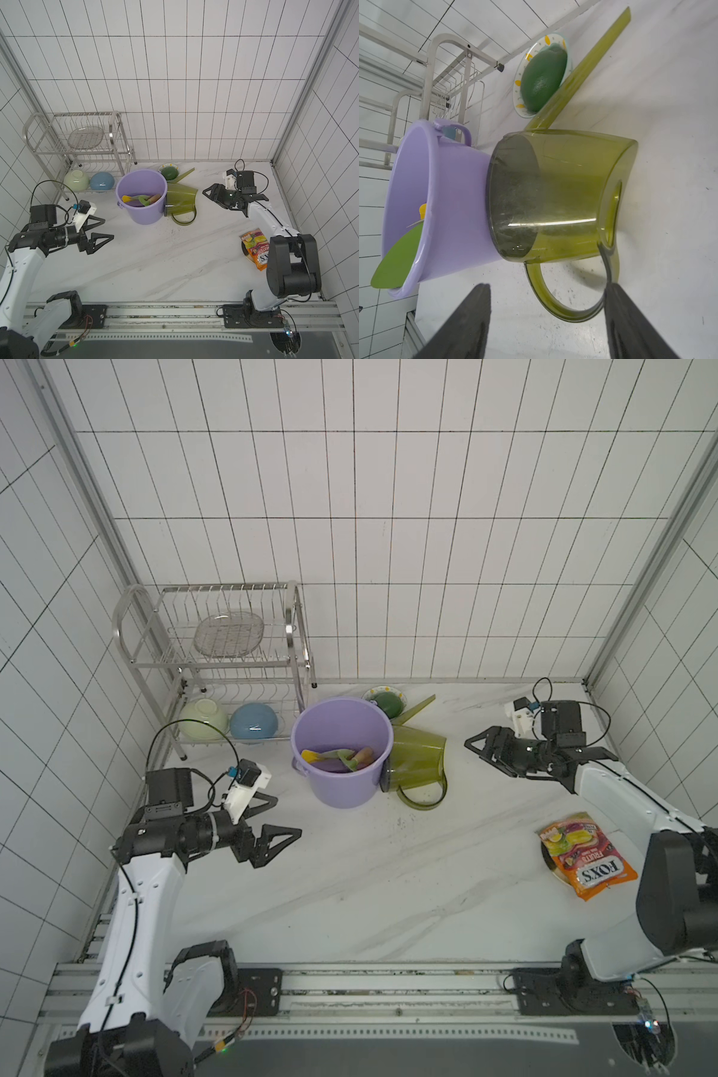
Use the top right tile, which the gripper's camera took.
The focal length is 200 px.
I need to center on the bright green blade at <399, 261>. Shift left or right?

My answer: left.

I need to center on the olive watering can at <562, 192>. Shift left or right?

My answer: right.

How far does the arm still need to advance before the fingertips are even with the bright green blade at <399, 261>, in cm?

Something like 11.3 centimeters.

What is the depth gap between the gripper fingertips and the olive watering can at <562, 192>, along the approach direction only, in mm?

Close to 112 millimeters.

